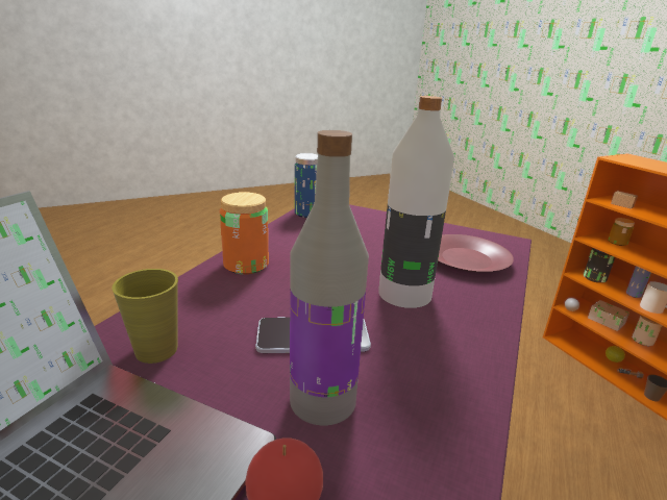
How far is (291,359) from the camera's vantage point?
18.06 inches

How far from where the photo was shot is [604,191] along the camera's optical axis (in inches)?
69.09

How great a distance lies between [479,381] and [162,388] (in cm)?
37.8

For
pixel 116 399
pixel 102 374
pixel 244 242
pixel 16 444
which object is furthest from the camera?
pixel 244 242

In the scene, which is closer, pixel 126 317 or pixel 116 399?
pixel 116 399

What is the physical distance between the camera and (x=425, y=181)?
0.597m

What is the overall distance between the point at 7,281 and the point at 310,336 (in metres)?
0.308

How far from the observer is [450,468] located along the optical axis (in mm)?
425

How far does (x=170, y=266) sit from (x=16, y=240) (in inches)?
83.90

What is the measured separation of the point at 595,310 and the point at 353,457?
1.766 metres

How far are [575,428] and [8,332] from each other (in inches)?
66.90

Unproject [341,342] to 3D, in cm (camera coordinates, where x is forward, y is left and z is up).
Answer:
(42.2, -0.8, -9.0)

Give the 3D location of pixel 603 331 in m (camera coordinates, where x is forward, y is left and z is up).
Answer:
(1.771, -1.103, -0.334)

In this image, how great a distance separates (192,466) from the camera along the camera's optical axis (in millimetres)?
401

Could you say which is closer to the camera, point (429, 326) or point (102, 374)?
point (102, 374)

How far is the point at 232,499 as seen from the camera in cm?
37.4

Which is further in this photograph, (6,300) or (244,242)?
(244,242)

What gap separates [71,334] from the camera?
0.483m

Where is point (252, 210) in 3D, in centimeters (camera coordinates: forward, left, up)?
(71.2, 13.2, 6.4)

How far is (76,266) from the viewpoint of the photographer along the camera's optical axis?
7.991 feet

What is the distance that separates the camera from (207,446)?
1.381 feet

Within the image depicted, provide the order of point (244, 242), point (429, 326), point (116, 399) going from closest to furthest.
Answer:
point (116, 399) → point (429, 326) → point (244, 242)

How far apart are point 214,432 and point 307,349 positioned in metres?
0.128
